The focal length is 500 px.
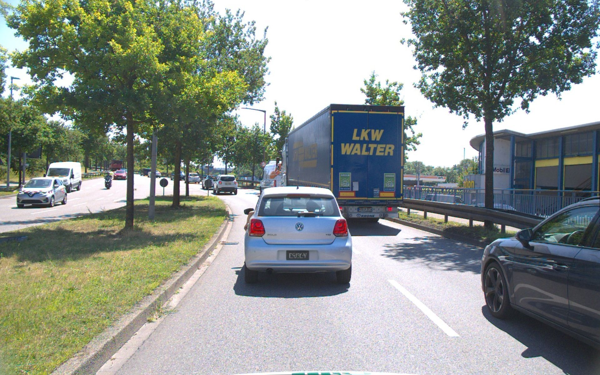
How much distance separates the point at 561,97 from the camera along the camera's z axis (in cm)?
1392

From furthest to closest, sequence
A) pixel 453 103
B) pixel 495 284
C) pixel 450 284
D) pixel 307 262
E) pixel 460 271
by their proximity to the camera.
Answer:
1. pixel 453 103
2. pixel 460 271
3. pixel 450 284
4. pixel 307 262
5. pixel 495 284

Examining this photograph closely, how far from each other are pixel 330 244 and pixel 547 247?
3078 mm

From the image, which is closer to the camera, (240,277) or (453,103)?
(240,277)

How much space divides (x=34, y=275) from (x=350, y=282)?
4.77 meters

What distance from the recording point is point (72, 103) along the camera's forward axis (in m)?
11.5

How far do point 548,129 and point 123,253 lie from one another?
3219 centimetres

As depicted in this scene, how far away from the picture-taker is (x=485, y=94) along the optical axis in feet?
45.6

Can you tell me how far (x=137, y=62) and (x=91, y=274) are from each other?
5.68 m

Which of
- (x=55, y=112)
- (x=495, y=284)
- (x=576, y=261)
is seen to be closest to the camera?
(x=576, y=261)

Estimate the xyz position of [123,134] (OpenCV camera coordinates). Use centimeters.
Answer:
(-537, -140, 1490)

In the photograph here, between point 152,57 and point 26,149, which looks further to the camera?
point 26,149

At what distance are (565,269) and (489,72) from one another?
10.2m

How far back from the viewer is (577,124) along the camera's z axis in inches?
1248

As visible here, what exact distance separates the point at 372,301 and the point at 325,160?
11676mm

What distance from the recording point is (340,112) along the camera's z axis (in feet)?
55.1

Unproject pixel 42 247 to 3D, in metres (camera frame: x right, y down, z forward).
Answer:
(-5.61, 1.29, 10.79)

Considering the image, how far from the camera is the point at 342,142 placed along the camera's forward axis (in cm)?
1684

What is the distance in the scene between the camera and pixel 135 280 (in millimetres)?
6689

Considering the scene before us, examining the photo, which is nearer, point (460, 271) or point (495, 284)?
point (495, 284)

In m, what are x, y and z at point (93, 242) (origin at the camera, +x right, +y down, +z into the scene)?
(-4.91, 1.29, 11.72)

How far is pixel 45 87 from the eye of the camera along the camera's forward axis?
1374cm

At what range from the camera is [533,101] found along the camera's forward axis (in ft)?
46.8
